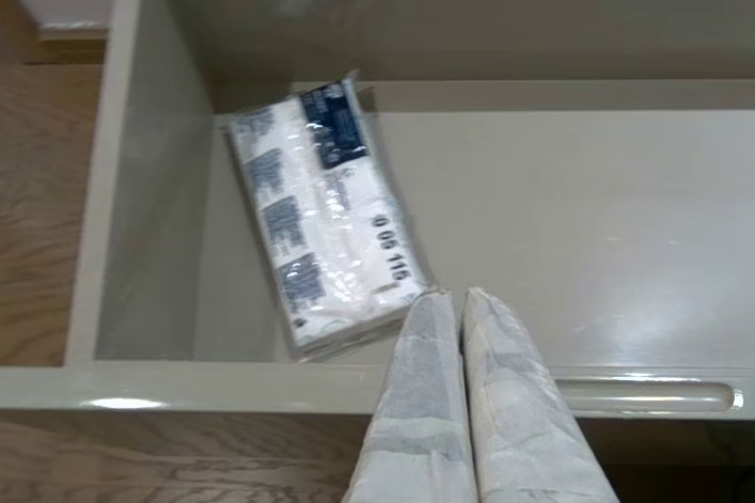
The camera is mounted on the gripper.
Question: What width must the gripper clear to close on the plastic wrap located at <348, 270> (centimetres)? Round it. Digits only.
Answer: 10

